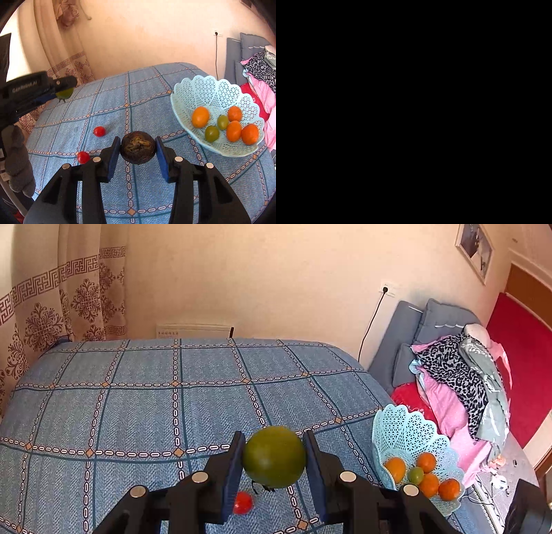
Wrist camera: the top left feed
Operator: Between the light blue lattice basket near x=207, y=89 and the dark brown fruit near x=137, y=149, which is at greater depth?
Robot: The light blue lattice basket
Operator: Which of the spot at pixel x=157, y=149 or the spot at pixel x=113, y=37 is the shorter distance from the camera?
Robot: The spot at pixel x=157, y=149
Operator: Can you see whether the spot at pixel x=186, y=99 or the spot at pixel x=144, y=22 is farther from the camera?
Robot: The spot at pixel x=144, y=22
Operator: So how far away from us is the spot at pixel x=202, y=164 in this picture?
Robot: About 13.6 cm
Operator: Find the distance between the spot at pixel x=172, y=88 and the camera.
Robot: About 29.2 cm
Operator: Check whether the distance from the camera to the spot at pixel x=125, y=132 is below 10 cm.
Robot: No
